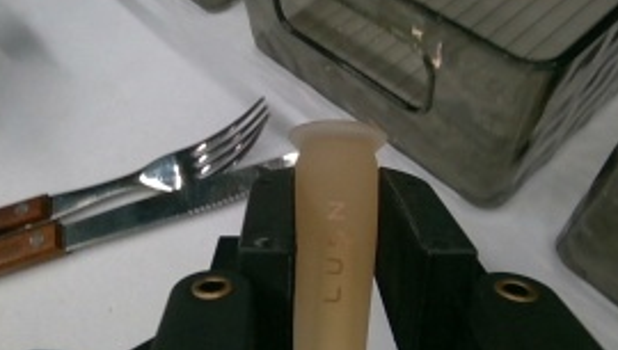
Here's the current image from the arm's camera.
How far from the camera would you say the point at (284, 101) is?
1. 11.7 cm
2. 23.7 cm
2
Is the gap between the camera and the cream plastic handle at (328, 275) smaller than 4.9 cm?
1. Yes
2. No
2
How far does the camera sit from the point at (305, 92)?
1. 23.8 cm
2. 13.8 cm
1
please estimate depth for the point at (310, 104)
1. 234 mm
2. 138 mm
1
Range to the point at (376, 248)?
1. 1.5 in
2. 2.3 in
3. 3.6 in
3
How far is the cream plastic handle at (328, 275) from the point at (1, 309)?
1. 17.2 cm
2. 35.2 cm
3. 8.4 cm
1
